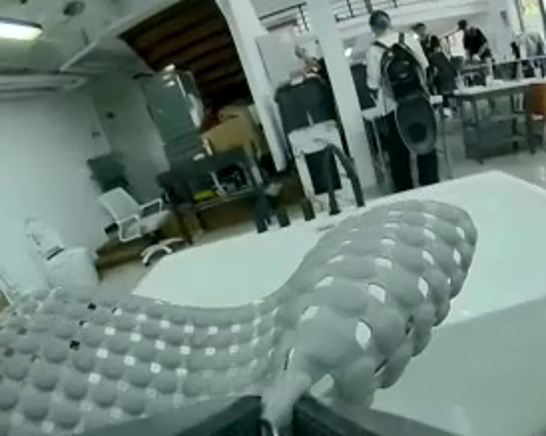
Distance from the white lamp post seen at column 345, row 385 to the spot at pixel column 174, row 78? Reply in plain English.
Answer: I can't answer that: there isn't a white lamp post in the photo.
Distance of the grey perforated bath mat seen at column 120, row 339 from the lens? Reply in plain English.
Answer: The grey perforated bath mat seen at column 120, row 339 sits 28 centimetres from the camera.
